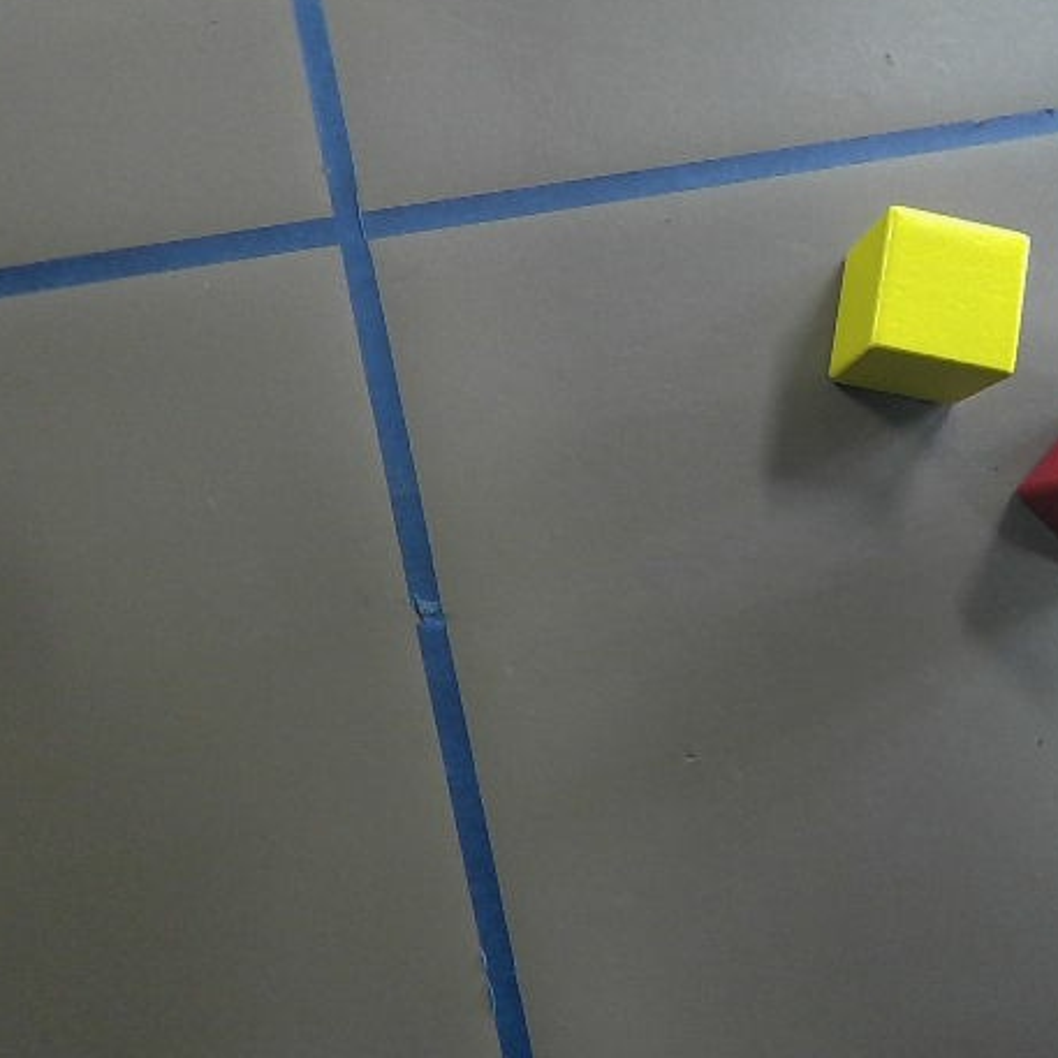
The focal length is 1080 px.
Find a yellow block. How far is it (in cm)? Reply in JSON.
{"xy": [931, 283], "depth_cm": 35.0}
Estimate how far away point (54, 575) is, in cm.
34.7
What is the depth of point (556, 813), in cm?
36.6
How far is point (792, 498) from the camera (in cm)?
38.7
